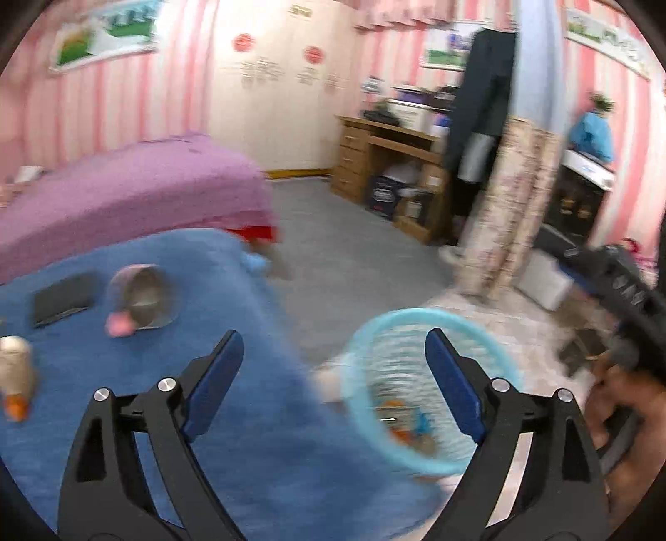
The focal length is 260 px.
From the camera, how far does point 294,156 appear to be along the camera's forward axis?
2.497 m

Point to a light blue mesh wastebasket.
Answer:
(421,400)

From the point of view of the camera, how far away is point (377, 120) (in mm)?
1822

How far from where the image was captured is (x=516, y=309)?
4.004 ft

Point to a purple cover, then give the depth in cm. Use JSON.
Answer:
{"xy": [125, 196], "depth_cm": 69.2}

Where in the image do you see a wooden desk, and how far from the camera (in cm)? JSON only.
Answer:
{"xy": [387, 167], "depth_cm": 204.4}

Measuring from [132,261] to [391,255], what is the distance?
136.6 centimetres

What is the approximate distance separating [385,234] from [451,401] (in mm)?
1731

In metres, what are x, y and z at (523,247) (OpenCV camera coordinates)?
(0.924, -0.086, 0.996)

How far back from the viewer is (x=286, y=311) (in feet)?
3.356

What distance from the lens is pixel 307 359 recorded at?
2.771 ft

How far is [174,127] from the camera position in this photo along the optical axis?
2045 mm

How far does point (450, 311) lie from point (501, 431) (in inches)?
48.43

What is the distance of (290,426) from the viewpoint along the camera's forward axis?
0.200 meters

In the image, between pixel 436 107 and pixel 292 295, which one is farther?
pixel 436 107

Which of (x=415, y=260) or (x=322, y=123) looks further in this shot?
(x=322, y=123)

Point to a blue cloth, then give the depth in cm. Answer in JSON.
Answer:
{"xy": [233, 416], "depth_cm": 19.6}

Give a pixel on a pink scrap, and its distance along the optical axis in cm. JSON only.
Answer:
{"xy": [119, 325], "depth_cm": 22.4}

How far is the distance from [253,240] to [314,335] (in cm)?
51.5

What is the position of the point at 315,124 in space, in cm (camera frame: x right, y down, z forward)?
(-17.9, -148.7, 242.9)

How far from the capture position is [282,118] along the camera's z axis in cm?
218.8

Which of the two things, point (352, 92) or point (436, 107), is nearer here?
point (436, 107)
